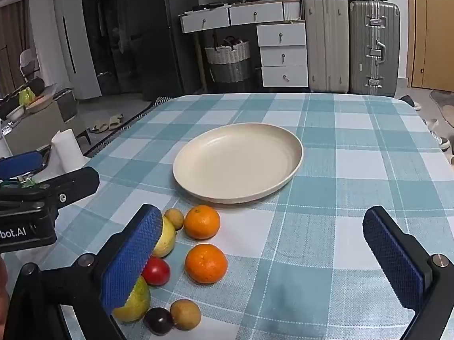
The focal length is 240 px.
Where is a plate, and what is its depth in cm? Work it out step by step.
Pixel: (234, 163)
Endpoints: (173, 163), (301, 163)
Apparent size = 301 - 173 = 128 px
Actual size ≈ 22.3 cm
Distance from the camera = focal length × actual size / apparent size = 240 × 22.3 / 128 = 41.8 cm
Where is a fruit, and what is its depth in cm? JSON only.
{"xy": [206, 263], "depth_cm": 23.3}
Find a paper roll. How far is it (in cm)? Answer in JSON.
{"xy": [65, 144], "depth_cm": 58.3}
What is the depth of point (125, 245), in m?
0.07
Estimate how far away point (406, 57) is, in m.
2.20
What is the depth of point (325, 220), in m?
0.31
